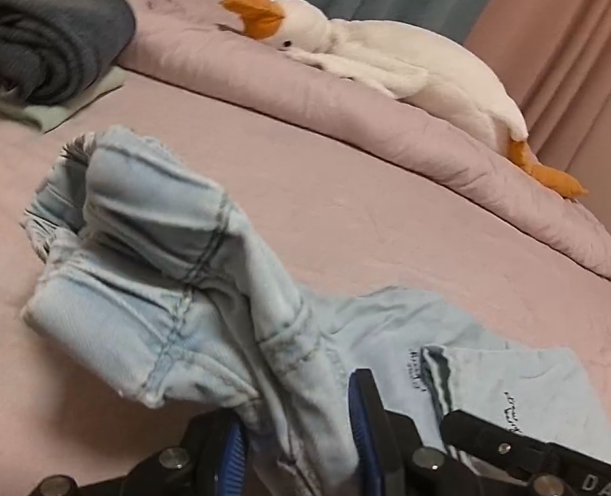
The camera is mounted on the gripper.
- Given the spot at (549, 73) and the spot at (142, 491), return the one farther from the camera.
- The spot at (549, 73) is more distant.
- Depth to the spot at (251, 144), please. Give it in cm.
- It's about 43.2 centimetres away.
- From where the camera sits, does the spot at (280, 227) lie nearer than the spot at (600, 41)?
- Yes
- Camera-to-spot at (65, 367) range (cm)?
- 15.2 centimetres or so.
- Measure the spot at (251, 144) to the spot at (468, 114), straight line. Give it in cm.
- approx 50.8 centimetres
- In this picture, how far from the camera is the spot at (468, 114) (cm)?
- 72.9 centimetres, roughly.
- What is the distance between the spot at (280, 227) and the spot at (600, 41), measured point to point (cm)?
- That's roughly 166.6 centimetres.
